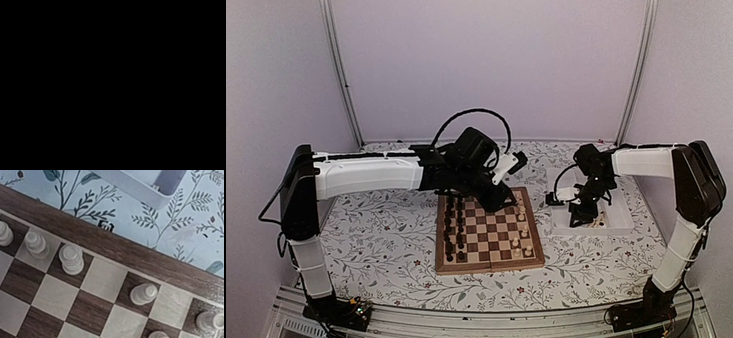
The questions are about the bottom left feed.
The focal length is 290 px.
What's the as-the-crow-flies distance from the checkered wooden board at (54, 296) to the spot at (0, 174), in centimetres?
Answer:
14.2
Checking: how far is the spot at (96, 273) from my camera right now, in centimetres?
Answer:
23.6
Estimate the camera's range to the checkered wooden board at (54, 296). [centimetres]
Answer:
22.9
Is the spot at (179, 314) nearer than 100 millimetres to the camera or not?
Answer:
no
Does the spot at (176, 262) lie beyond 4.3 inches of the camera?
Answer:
yes
